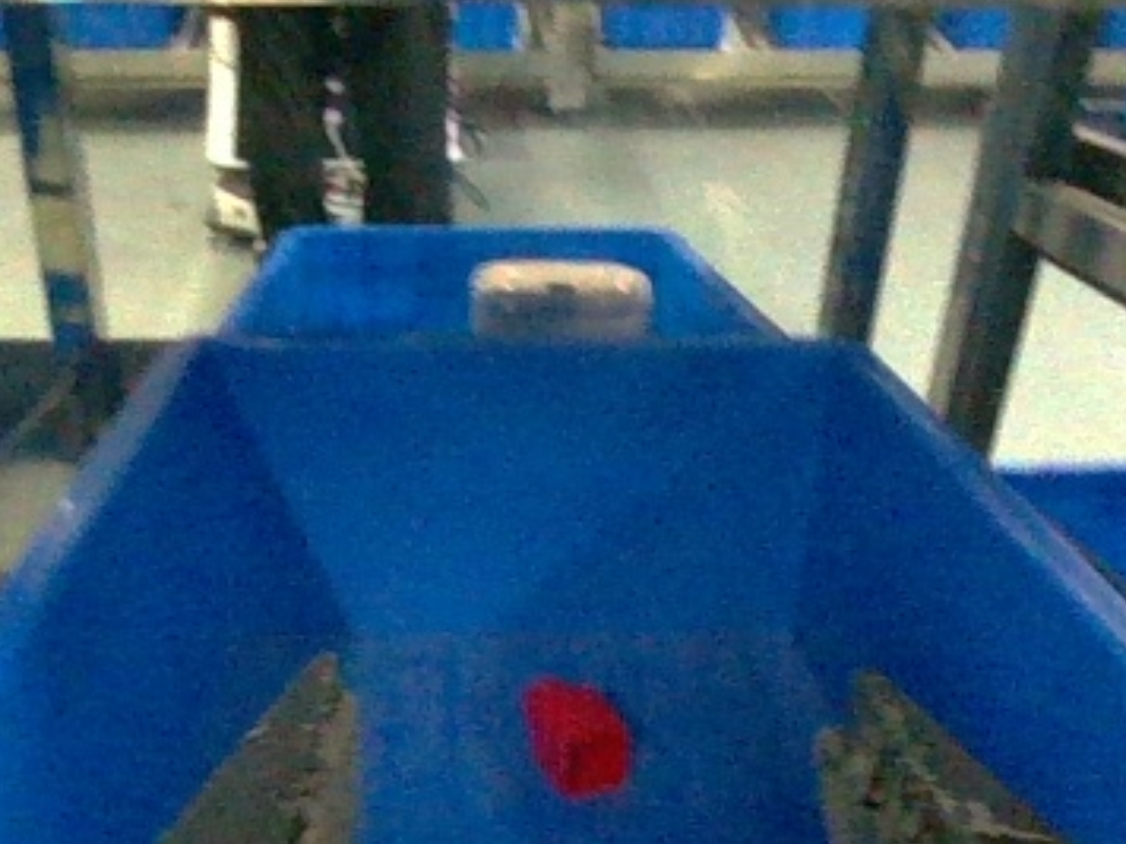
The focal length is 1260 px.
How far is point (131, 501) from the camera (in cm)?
49.8
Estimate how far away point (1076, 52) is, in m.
0.874
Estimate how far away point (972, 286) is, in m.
0.959
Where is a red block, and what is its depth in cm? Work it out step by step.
Position in the image: (577, 738)
Edge pixels: (568, 681), (594, 799)
Span in pixels = sqrt((594 - 568)^2 + (799 - 681)^2) = 121 px
Actual span: about 5.8 cm
Depth = focal length * actual span / span in pixels = 1260 * 5.8 / 121 = 60.4 cm
